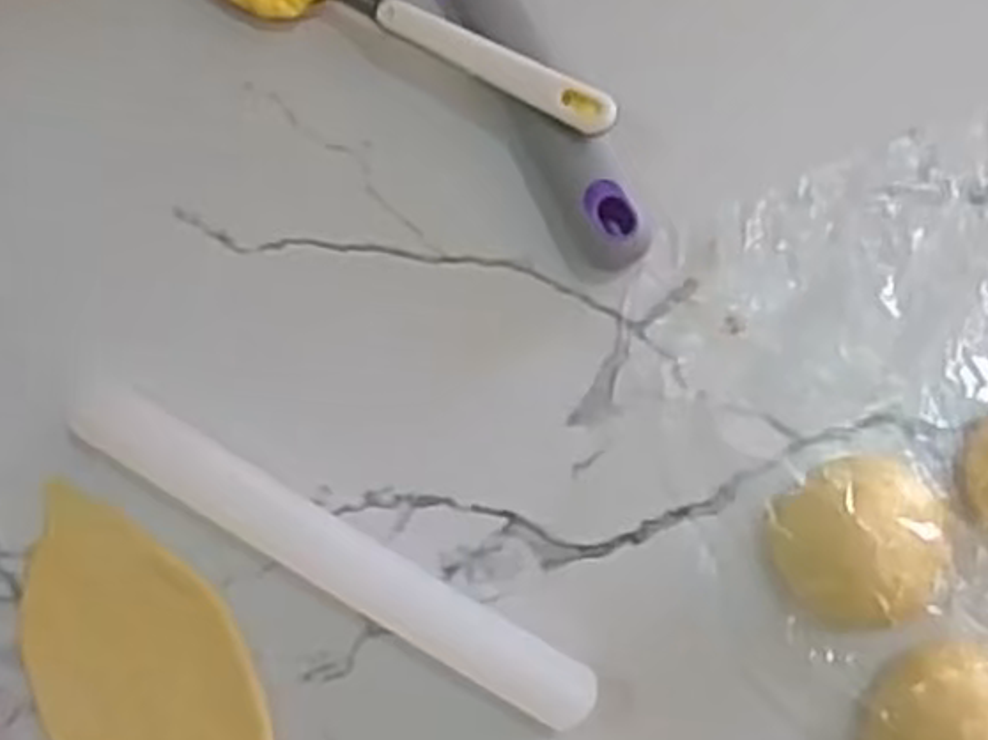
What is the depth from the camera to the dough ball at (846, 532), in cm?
46.2
